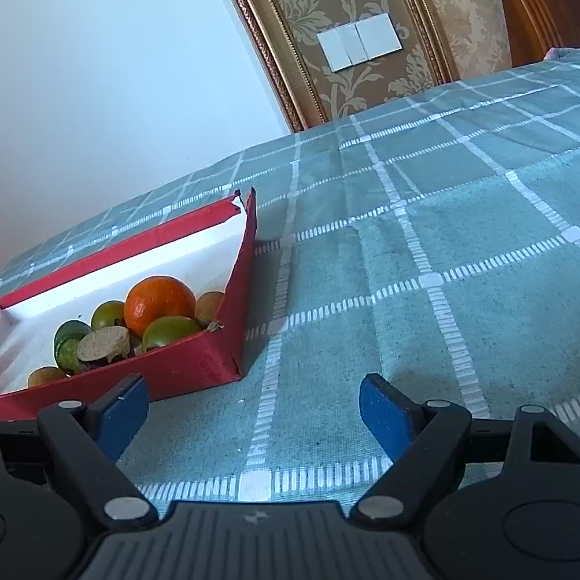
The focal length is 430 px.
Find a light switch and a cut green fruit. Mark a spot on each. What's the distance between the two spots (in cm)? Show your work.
Light switch: at (379, 40), depth ~ 79.5 cm
Cut green fruit: at (167, 329), depth ~ 22.7 cm
Offset in the image plane ~ 61.9 cm
Depth offset = 79.5 - 22.7 = 56.8 cm
Total distance = sqrt(offset in the image plane**2 + depth offset**2) = sqrt(61.9**2 + 56.8**2) = 84.0 cm
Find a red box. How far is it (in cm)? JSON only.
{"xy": [196, 243], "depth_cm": 37.9}
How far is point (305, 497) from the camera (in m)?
0.142
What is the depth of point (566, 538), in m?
0.041
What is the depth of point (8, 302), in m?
0.429
